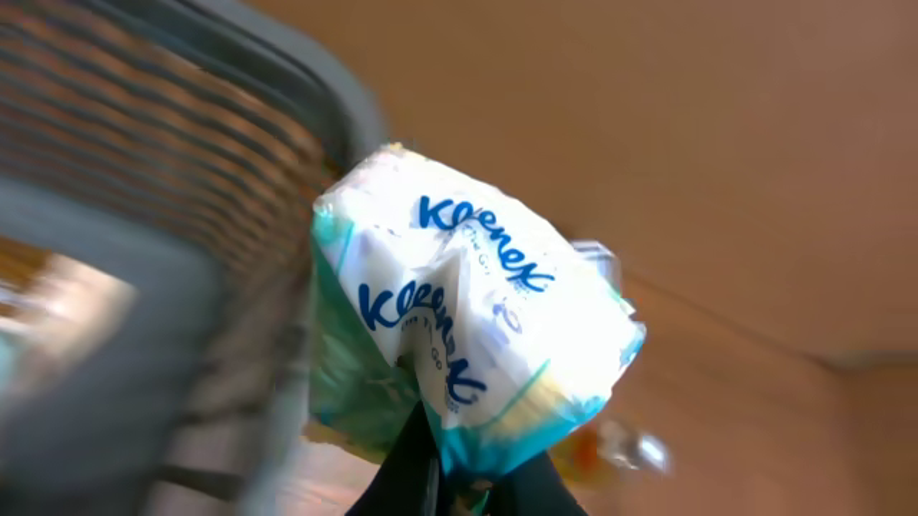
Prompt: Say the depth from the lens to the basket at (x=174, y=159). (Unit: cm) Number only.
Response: 31.5

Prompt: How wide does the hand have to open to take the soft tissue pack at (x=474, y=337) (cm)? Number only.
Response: 5.7

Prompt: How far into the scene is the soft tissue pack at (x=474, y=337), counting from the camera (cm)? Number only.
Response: 6.9

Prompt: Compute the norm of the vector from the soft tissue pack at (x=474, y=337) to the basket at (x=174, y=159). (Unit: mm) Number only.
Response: 325

